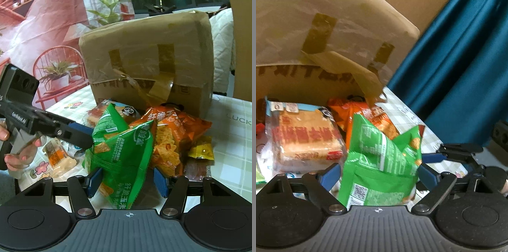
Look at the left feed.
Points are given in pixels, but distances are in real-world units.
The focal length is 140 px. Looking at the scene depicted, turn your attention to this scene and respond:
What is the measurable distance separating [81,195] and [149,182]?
0.161 meters

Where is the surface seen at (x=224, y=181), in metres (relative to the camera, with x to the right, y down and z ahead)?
(0.149, 0.083, 0.173)

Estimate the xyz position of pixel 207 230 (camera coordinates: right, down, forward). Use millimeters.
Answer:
(31, 39, 38)

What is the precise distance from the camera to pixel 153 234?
0.042 m

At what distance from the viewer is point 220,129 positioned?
0.270 meters

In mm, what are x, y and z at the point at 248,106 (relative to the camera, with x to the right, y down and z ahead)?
(363, -65, 317)

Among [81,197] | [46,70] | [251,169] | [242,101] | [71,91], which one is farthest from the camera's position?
[71,91]

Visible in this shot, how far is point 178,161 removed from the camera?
18.1cm

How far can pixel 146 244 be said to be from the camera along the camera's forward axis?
0.037m

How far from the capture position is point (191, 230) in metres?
0.041

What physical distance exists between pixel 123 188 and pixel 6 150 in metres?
0.206

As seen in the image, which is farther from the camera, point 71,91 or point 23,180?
point 71,91

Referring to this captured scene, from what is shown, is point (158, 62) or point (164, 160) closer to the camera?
point (164, 160)

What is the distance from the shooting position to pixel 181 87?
0.234m

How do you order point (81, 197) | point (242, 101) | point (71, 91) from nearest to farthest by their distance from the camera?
point (81, 197) → point (242, 101) → point (71, 91)

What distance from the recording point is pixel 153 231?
44 millimetres

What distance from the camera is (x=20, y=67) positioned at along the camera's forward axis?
0.811m

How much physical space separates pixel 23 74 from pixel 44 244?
241mm

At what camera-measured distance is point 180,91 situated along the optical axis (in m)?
0.239

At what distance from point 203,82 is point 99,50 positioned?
225 mm

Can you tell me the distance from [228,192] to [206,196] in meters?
0.015

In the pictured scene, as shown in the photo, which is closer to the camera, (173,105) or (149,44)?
(149,44)

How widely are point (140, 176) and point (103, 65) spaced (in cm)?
26.8
